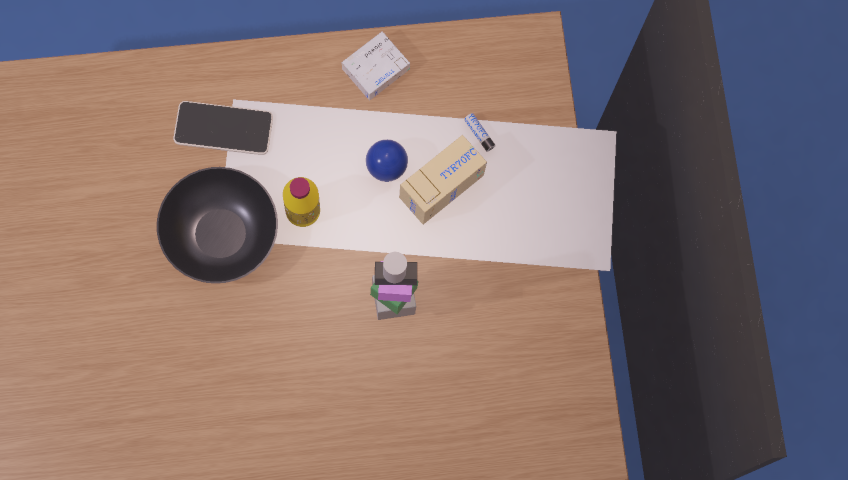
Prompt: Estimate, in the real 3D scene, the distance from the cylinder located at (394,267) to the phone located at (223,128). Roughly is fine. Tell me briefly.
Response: Close to 0.5 m.

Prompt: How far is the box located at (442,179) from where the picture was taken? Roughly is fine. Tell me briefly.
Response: I'd estimate 2.4 m.

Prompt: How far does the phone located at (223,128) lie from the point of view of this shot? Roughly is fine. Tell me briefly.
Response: That's 2.4 m.

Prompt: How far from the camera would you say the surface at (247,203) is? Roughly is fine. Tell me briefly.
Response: Somewhere near 2.4 m.

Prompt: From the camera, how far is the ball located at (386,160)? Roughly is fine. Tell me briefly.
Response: The ball located at (386,160) sits about 2.4 m away.

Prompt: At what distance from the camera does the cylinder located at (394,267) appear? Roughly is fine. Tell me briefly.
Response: 2.2 m from the camera.

